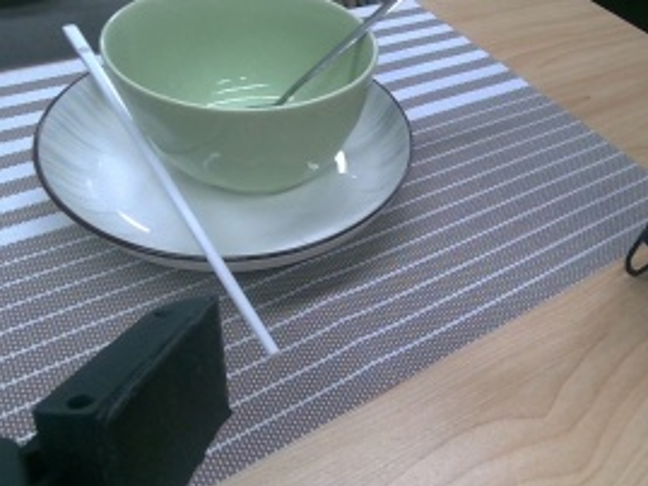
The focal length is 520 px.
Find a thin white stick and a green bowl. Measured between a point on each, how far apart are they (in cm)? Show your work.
Thin white stick: pixel (73, 34), depth: about 28.3 cm
Green bowl: pixel (205, 56), depth: about 27.8 cm
Offset in the image plane: about 7.6 cm
Depth offset = 28.3 - 27.8 = 0.5 cm
Distance = sqrt(offset in the image plane^2 + depth offset^2) = sqrt(7.6^2 + 0.5^2) = 7.6 cm
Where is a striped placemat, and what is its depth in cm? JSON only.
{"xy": [523, 205], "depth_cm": 29.9}
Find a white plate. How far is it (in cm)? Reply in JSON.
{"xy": [275, 229], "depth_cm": 25.4}
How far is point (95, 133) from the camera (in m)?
0.270
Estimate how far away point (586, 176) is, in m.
0.323
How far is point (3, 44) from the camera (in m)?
1.323
